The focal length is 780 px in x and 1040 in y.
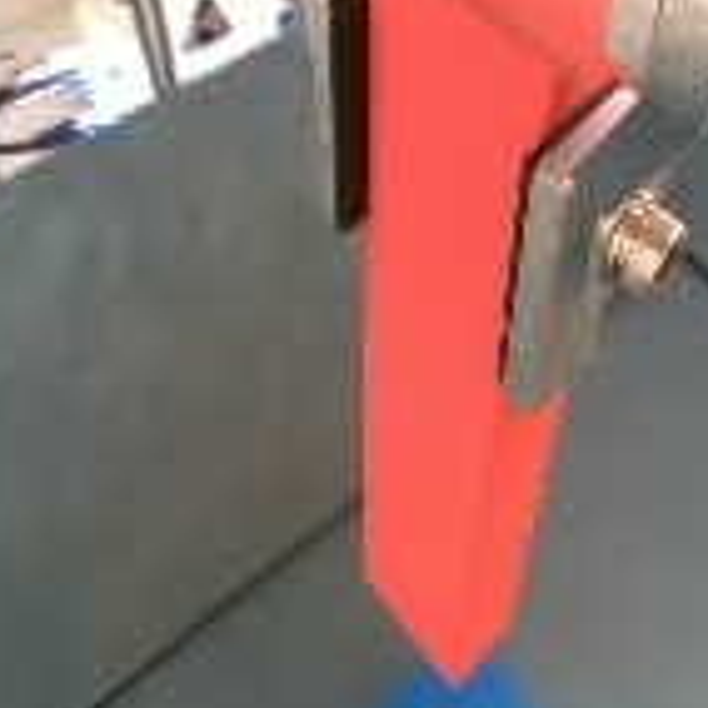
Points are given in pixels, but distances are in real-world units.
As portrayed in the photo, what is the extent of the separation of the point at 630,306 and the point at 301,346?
259mm

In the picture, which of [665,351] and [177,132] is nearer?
[177,132]

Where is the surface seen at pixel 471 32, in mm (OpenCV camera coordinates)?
(18, -37, 122)

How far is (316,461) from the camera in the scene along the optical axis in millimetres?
474

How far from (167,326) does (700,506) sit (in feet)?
1.101

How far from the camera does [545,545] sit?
18.48 inches

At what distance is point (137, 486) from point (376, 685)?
15.6 centimetres

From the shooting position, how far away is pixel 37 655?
412 millimetres

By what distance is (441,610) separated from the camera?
0.210 meters

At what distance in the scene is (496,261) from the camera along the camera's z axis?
0.473ft

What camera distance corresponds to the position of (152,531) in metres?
0.435

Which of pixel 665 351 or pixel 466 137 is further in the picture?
pixel 665 351

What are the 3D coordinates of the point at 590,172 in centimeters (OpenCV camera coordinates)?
(3.4, -2.0, 11.3)

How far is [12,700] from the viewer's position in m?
0.407

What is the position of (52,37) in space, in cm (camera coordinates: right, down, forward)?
(-29.1, -22.9, 78.8)

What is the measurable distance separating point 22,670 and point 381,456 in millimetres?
295

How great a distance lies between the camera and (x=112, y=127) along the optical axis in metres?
0.427

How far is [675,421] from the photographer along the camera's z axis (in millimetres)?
515

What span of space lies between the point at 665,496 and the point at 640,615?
0.230ft

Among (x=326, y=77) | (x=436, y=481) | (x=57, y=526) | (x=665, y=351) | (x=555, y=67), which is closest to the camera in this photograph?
(x=555, y=67)

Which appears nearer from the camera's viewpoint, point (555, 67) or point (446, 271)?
point (555, 67)

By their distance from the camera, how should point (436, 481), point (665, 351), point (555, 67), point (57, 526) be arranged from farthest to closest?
1. point (665, 351)
2. point (57, 526)
3. point (436, 481)
4. point (555, 67)

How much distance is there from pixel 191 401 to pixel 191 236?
6.9cm
